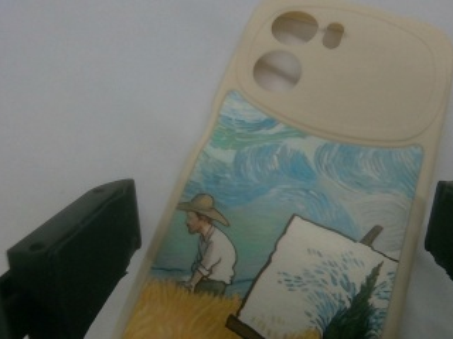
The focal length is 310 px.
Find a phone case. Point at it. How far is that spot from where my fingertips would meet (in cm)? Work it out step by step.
Where the fingertips would meet: pixel (277, 187), depth ≈ 11.2 cm
Phone case: pixel (281, 252), depth ≈ 10.3 cm
Forward = object depth − fingertip depth = 10.3 − 11.2 = -0.9 cm
Right of the fingertips ≈ 0.1 cm
Down from the fingertips ≈ 2.1 cm
Straight-line distance = √(forward² + right² + down²) = √((-0.9)² + 0.1² + 2.1²) = 2.3 cm
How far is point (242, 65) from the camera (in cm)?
13.1
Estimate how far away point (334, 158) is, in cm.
11.2
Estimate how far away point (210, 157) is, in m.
0.117
